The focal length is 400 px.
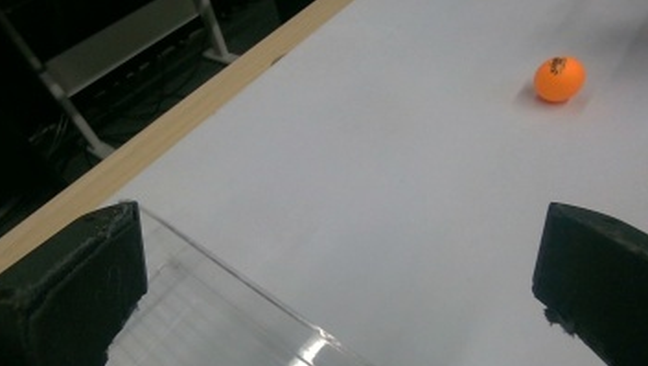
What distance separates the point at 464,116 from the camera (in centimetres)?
40.5

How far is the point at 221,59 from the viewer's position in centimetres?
198.7

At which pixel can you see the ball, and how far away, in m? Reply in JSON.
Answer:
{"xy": [558, 78], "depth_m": 0.365}

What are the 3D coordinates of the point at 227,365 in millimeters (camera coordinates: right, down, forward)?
(-66, 124, 267)

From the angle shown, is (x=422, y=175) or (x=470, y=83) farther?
(x=470, y=83)

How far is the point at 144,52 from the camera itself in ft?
6.79

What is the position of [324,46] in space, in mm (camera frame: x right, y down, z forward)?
(1, -187, 552)

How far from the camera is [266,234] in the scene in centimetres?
34.6

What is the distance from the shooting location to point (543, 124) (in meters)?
0.38

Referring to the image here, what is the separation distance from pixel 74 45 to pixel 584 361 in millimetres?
1890

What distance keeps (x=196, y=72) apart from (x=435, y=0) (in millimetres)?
1619

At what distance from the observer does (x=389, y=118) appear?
42.5 centimetres

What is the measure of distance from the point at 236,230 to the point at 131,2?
1.77 m

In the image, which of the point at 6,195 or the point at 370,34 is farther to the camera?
the point at 6,195

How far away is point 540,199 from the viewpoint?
32.1cm

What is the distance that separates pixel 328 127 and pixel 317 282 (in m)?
0.19

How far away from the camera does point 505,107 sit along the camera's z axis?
40.4 cm

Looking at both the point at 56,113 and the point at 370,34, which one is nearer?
the point at 370,34
